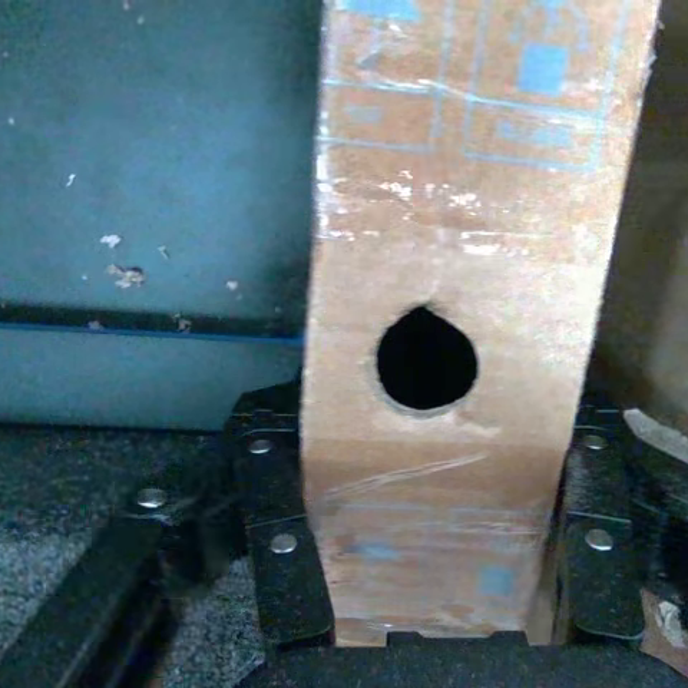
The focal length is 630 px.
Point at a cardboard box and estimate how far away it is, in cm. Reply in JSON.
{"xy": [482, 96], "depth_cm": 9.5}
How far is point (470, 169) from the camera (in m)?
0.10
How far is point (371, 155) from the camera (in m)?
0.10
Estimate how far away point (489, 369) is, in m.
0.11
